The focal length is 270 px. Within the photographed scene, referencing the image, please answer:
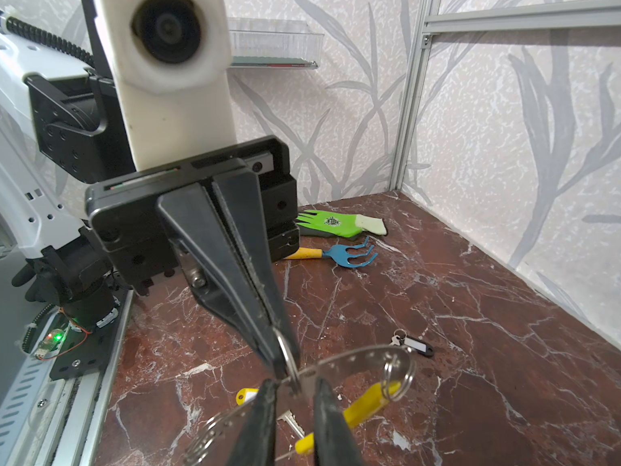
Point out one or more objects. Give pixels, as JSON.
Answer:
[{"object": "keyring", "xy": [350, 363]}, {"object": "small split ring", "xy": [398, 377]}]

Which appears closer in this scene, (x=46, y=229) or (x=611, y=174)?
(x=46, y=229)

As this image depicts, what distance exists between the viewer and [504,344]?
43.1cm

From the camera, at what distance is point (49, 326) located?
412 millimetres

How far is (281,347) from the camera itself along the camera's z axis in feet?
0.30

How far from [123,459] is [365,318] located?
36.0 centimetres

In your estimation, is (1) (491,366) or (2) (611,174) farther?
(2) (611,174)

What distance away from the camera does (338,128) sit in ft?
2.50

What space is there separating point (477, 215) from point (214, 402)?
0.65 m

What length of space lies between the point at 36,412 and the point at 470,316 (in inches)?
24.89

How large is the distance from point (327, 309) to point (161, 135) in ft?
1.30

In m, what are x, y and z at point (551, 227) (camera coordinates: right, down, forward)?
(0.434, -0.008, 0.527)

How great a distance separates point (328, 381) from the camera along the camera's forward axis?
0.09 meters

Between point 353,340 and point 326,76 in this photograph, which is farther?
point 326,76

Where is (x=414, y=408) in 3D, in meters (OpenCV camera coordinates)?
(0.129, 0.206, 0.349)

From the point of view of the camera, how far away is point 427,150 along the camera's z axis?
0.77 meters

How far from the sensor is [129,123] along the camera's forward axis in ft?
0.37

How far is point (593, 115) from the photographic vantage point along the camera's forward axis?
45.3 centimetres
